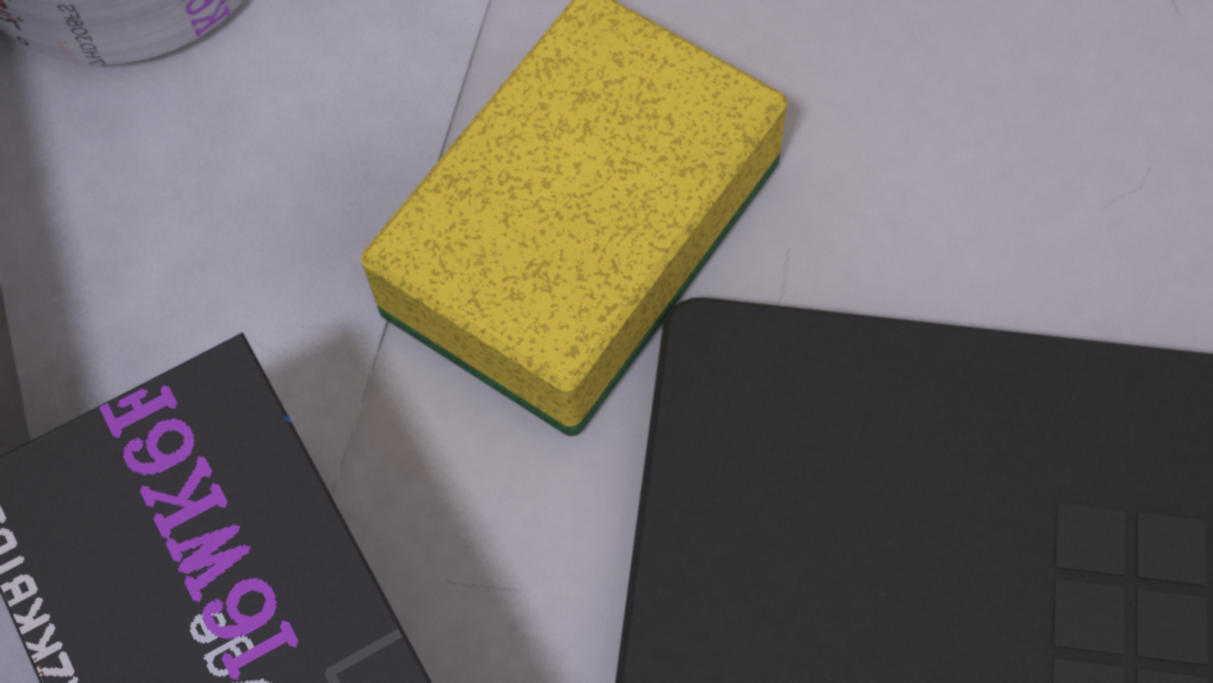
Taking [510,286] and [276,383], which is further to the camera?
[276,383]

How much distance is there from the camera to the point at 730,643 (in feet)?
1.265

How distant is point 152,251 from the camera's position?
0.442 metres

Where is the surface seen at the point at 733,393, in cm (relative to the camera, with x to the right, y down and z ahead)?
(3.2, 1.3, 41.1)

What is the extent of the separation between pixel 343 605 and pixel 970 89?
0.236 metres

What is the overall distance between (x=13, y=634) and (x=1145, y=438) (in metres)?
0.280

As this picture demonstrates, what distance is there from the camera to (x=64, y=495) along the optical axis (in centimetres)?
34.1

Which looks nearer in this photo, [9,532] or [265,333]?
[9,532]

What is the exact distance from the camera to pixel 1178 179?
0.447 m

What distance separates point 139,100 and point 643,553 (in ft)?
0.639

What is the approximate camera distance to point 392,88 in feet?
1.515

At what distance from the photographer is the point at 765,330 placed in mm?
418

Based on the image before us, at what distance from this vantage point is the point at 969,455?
403 mm

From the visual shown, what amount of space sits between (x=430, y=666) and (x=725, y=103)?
15.8 centimetres

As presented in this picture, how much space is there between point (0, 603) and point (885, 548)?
8.49 inches

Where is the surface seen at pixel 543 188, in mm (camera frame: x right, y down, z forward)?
(-16, -38, 410)

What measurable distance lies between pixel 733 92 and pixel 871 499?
0.108 m

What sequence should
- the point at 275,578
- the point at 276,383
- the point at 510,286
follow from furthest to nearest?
the point at 276,383 > the point at 510,286 > the point at 275,578

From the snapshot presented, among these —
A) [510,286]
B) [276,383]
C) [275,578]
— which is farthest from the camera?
[276,383]

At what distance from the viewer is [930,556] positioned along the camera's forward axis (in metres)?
0.393

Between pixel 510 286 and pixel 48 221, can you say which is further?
pixel 48 221

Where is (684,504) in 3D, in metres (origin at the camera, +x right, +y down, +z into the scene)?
(0.019, 0.039, 0.400)

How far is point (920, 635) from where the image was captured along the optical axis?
0.385 m
